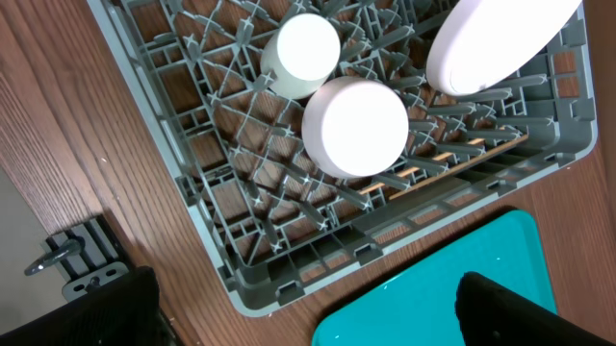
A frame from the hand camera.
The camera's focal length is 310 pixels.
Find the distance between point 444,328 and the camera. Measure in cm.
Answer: About 51.4 cm
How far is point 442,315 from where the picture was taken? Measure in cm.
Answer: About 50.9 cm
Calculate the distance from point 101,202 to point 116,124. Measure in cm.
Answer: About 9.1 cm
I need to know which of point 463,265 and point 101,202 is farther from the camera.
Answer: Point 463,265
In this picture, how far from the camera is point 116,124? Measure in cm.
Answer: About 34.6 cm
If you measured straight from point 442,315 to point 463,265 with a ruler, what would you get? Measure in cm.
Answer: About 9.0 cm
